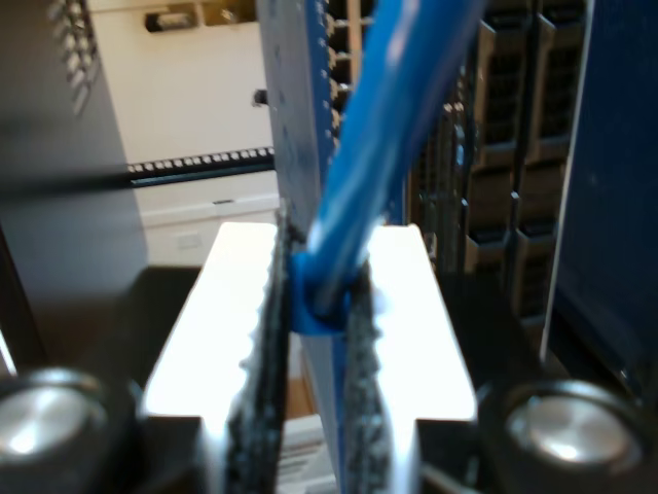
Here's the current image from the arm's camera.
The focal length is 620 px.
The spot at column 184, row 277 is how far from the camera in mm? Its depth is about 90 mm.
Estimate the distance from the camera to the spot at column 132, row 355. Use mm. Its depth is about 73 mm.
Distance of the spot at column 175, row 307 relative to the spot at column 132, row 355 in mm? About 11 mm, straight-line.
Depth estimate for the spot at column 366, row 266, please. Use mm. The camera is 95 mm from the spot at column 366, row 266.
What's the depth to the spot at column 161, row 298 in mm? Its depth is about 85 mm.
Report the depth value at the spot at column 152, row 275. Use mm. It's about 90 mm away.
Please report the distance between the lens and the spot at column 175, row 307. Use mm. Maybe 83 mm.
